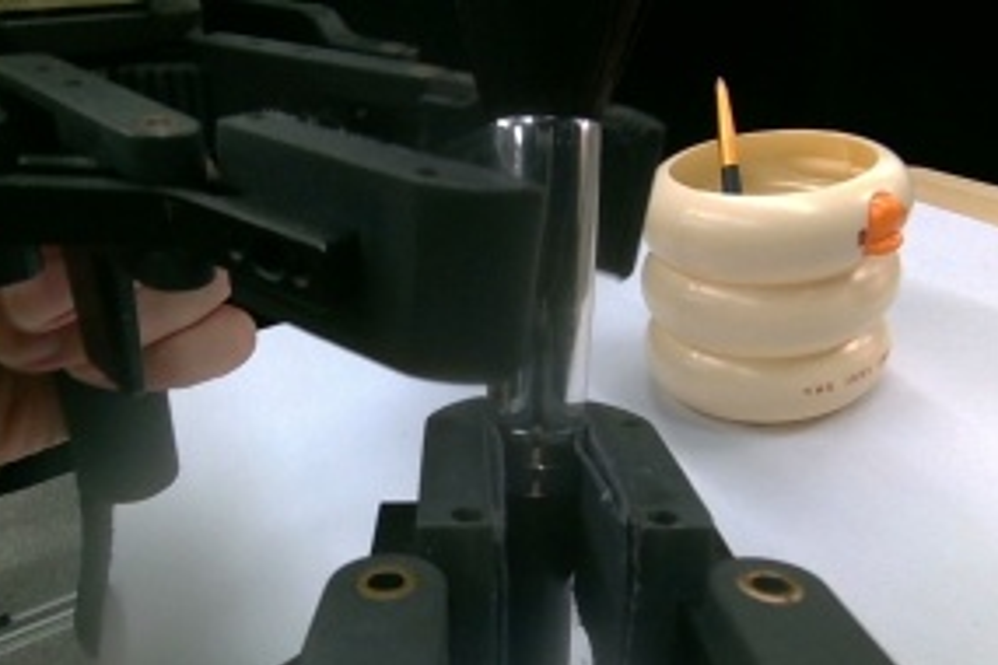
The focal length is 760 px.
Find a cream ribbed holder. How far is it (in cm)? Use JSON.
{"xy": [772, 257], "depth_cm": 27.0}
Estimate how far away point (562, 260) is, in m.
0.077
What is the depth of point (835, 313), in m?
0.283
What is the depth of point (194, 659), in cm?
27.0
